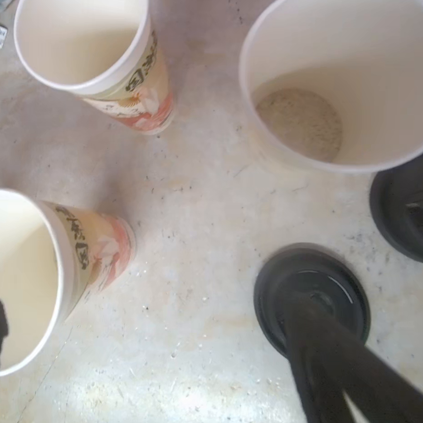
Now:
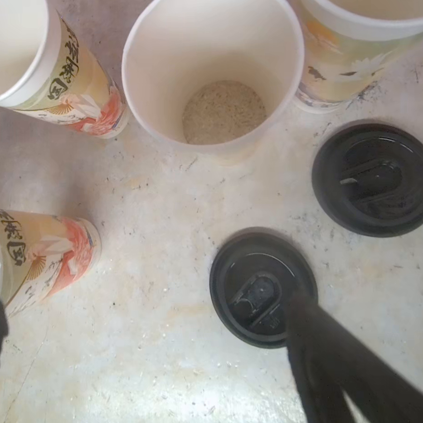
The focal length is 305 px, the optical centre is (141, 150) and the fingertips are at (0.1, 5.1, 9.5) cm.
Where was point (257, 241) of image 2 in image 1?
[311, 258]
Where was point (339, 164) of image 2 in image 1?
[405, 188]
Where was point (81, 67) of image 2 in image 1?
[157, 58]
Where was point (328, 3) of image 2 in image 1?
out of view
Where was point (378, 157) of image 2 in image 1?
out of view
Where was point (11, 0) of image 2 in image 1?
out of view
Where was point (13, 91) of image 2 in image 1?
[101, 78]
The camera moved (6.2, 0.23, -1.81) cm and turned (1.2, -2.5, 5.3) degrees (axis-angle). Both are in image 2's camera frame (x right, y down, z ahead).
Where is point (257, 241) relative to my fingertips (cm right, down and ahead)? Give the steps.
In image 1: (311, 258)
Lens distortion: small
Without the rotation = (311, 258) rotated by (-1.2, 2.5, -5.3) degrees = (340, 251)
Shift in x = 340 - 257 = 83 px
Pixels from centre = 340 - 141 = 199 px
Depth = (focal length * move right - pixels from centre * move ahead) / shift = (305 * 6.2 - 199 * (-1.81)) / 83 = (1891 - (-360.19)) / 83 = 2251.19 / 83 = 27.1 cm
Right of the camera: about 10.3 cm
Down from the camera: about 7.5 cm
Offset = (right, down, depth) - fingertips = (10.3, 7.5, 27.1) - (0.1, 5.1, 9.5) = (10.2, 2.4, 17.6) cm
Between the fingers? no
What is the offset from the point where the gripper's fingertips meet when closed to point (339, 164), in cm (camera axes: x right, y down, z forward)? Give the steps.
In image 1: (405, 188)
Lens distortion: small
Without the rotation = (405, 188) rotated by (-1.2, 2.5, -5.3) degrees = (433, 170)
Shift in x = 433 - 339 = 94 px
Pixels from centre = 433 - 141 = 292 px
Depth = (focal length * move right - pixels from centre * move ahead) / shift = (305 * 6.2 - 292 * (-1.81)) / 94 = (1891 - (-528.52)) / 94 = 2419.52 / 94 = 25.7 cm
Right of the camera = (x - centre x) * depth / focal length = (339 - 141) * 25.7 / 305 = 16.7 cm
Down from the camera = (y - centre y) * depth / focal length = (164 - 150) * 25.7 / 305 = 1.2 cm
Offset = (right, down, depth) - fingertips = (16.7, 1.2, 25.7) - (0.1, 5.1, 9.5) = (16.6, -3.9, 16.2) cm
Between the fingers? no
